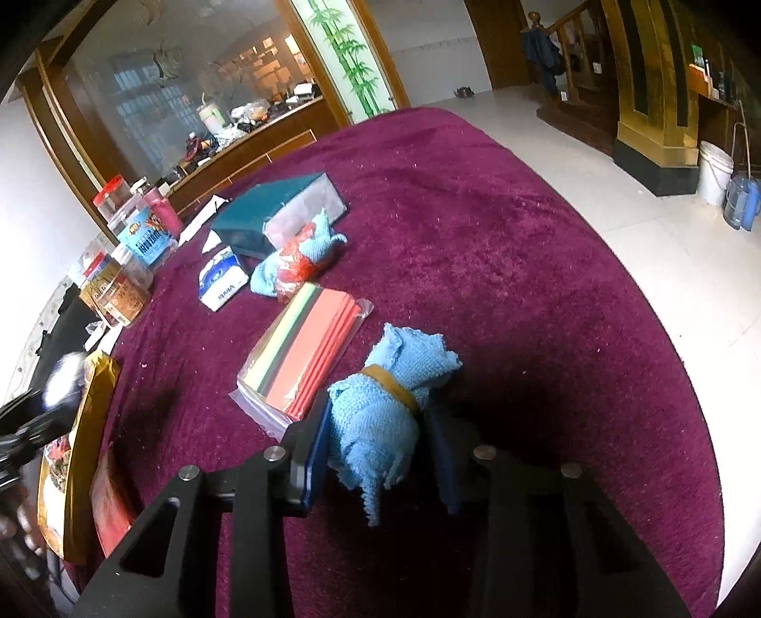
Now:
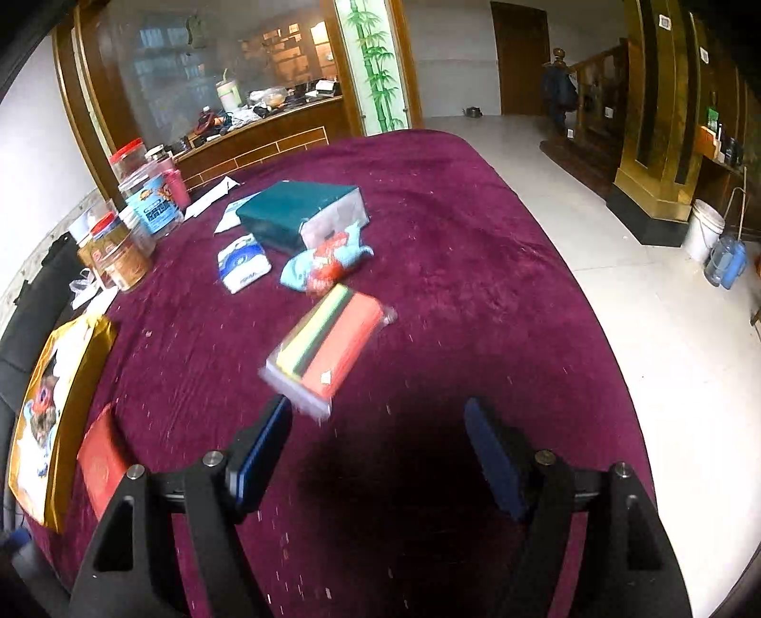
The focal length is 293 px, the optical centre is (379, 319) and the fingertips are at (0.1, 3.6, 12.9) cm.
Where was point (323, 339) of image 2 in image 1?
[288, 349]
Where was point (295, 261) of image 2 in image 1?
[263, 265]
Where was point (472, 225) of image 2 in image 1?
[462, 189]
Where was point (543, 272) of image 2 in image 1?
[553, 226]
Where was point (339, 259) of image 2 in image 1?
[307, 254]
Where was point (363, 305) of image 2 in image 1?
[332, 302]
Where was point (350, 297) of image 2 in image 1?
[317, 296]
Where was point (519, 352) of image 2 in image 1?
[533, 329]
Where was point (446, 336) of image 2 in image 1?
[436, 324]
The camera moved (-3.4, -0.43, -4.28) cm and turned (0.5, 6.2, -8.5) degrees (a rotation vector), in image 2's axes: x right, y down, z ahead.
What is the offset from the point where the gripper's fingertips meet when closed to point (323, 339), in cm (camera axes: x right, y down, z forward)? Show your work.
Match in image 1: (288, 349)
Lens distortion: small
With the camera's turn undone = (288, 349) rotated by (-0.5, -6.2, 8.5) degrees = (248, 336)
Parallax in x = 248 - 323 = -75 px
Pixels from centre = 248 - 379 = -131 px
Depth = (focal length * move right - pixels from centre * move ahead) / parallax = (293 * (-3.4) - (-131) * (-4.28)) / (-75) = (-996.2 - 560.68) / (-75) = -1556.88 / (-75) = 20.8 cm
Right of the camera = (x - centre x) * depth / focal length = (323 - 379) * 20.8 / 293 = -4.0 cm
Down from the camera = (y - centre y) * depth / focal length = (339 - 319) * 20.8 / 293 = 1.4 cm
Offset = (right, down, depth) - fingertips = (-4.0, 1.4, 20.8) - (0.1, 3.6, 12.9) = (-4.1, -2.2, 7.9) cm
Between the fingers? no
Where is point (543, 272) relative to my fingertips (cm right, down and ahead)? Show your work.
Match in image 1: (553, 226)
Lens distortion: too large to triangulate
Depth by eye ~ 22.5 cm
Right of the camera ~ 14.3 cm
Down from the camera ~ -4.1 cm
Offset = (right, down, depth) - fingertips = (14.3, -4.1, 22.5) - (0.1, 3.6, 12.9) = (14.2, -7.7, 9.6) cm
Between the fingers? no
